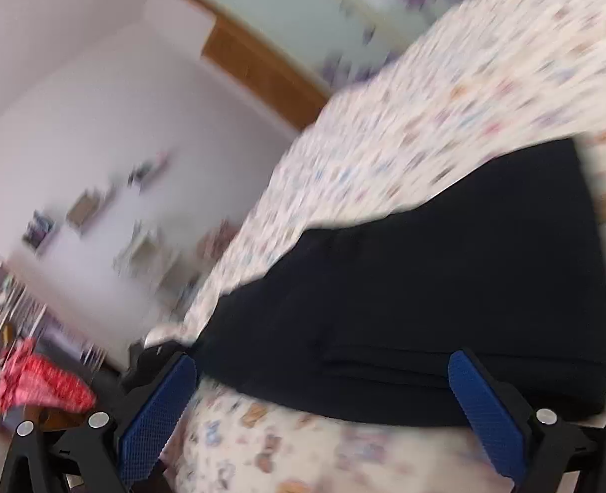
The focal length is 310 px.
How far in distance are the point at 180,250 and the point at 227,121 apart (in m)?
1.59

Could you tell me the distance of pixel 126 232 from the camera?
2.17 metres

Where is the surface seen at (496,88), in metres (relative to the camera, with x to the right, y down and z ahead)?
(0.254, -0.219, 0.315)

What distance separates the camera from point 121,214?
7.130 feet

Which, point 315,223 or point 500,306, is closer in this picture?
point 500,306

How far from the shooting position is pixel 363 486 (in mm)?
142

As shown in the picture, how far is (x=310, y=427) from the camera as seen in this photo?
0.22 meters

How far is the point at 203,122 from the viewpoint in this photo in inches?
111.79

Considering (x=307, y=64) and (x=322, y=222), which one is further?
(x=307, y=64)

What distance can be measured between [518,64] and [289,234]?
545 millimetres

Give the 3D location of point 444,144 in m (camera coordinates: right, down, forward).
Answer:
(0.178, -0.133, 0.348)

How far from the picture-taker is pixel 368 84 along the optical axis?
3.373ft

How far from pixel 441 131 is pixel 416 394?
0.35m

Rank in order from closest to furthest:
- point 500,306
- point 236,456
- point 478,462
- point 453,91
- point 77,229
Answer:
point 478,462 < point 500,306 < point 236,456 < point 453,91 < point 77,229

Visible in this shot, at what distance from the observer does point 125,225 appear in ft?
7.13

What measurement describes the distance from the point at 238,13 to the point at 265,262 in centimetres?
234.4

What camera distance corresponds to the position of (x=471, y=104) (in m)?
0.35

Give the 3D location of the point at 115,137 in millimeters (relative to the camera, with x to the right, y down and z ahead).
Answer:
(-1696, -993, 2274)

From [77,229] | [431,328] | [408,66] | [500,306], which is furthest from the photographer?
[77,229]

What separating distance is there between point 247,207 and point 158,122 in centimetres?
124.0

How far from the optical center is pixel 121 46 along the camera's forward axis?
8.067ft

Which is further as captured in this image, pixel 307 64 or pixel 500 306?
pixel 307 64

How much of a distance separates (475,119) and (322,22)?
208.0 centimetres
